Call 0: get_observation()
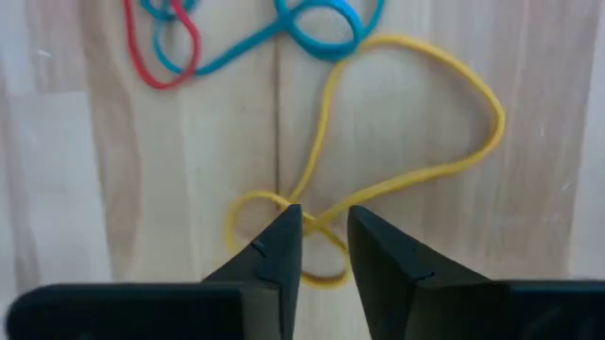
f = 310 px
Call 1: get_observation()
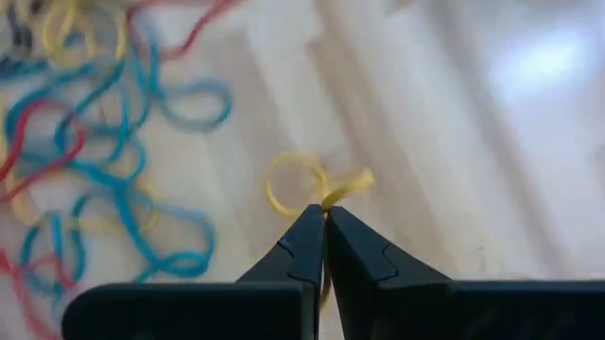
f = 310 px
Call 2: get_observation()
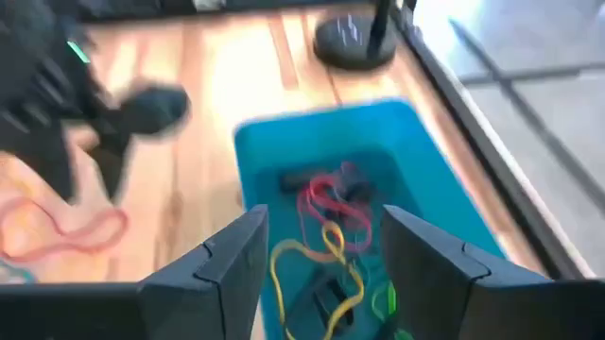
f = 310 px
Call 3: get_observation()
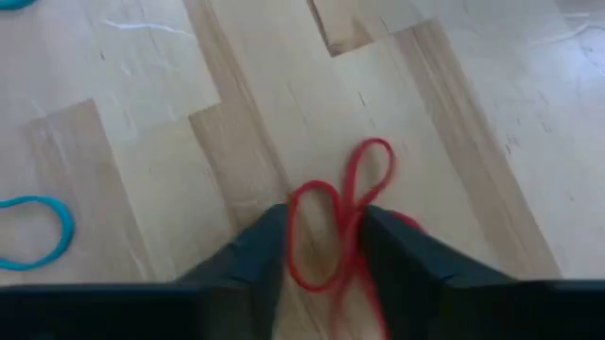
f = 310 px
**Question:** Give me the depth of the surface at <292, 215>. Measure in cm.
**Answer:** Its depth is about 9.4 cm.

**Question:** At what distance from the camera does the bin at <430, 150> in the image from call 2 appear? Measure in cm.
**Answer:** I'd estimate 29.4 cm.

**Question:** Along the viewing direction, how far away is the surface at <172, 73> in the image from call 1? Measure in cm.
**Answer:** 17.0 cm or so.

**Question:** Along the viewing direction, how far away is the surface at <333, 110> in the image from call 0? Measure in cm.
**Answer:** Around 10.5 cm.

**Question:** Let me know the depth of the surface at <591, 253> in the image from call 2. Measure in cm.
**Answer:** It's 121.6 cm away.

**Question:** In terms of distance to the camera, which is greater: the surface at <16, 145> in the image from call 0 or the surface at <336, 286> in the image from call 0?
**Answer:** The surface at <16, 145> in the image from call 0 is the farther one.

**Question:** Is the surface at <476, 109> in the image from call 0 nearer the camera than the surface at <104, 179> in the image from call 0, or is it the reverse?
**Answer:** Closer: the surface at <476, 109> in the image from call 0

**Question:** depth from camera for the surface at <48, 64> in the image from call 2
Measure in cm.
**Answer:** Roughly 21.2 cm from the viewpoint.

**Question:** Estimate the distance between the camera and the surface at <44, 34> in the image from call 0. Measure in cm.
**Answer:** Its depth is about 12.8 cm.

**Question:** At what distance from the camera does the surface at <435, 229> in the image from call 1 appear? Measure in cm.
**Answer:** It's 17.8 cm away.

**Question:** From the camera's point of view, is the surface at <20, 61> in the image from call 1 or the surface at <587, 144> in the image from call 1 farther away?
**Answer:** the surface at <587, 144> in the image from call 1

